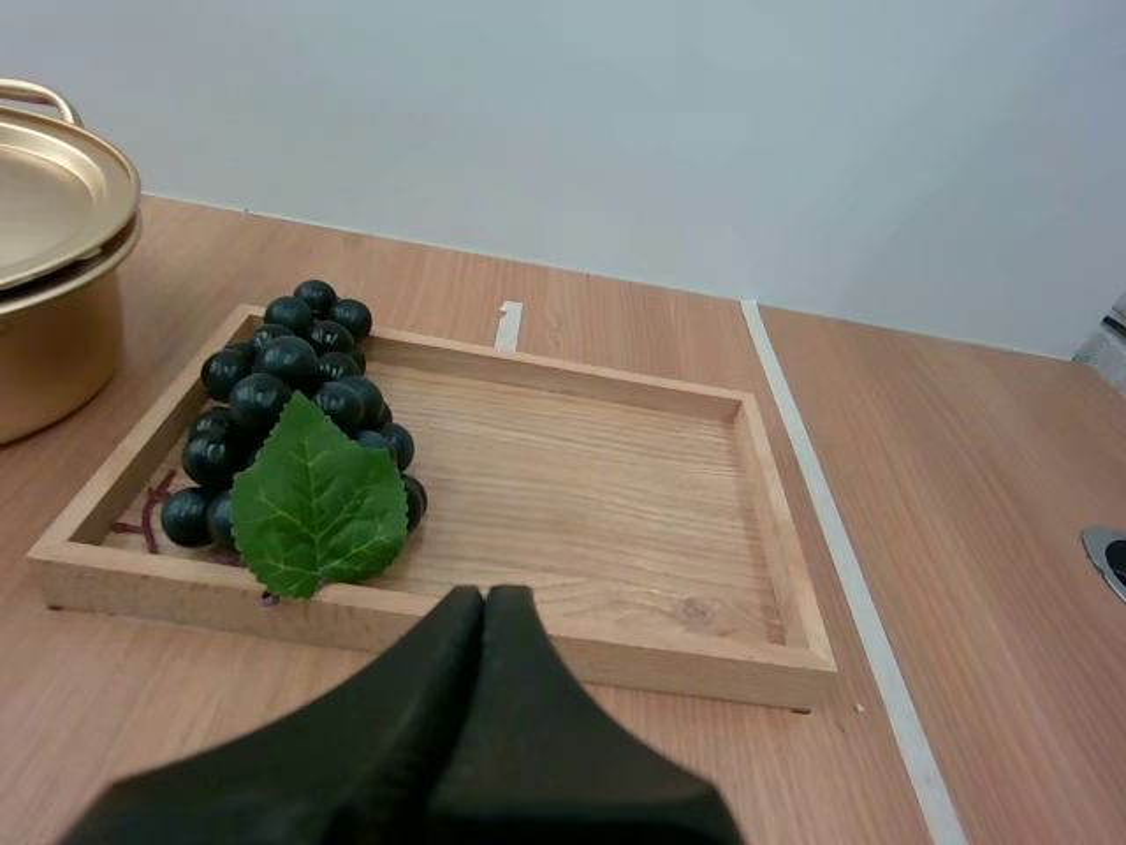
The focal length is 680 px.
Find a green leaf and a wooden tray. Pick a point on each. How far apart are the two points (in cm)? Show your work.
Green leaf: pixel (317, 509), depth ~ 21.3 cm
Wooden tray: pixel (579, 469), depth ~ 30.8 cm
Offset across the image ~ 8.4 cm
Depth offset = 30.8 - 21.3 = 9.5 cm
Straight-line distance = sqrt(offset across the image**2 + depth offset**2) = sqrt(8.4**2 + 9.5**2) = 12.7 cm
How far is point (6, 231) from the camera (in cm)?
25.6
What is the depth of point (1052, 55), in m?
0.39
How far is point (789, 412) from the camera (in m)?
0.39
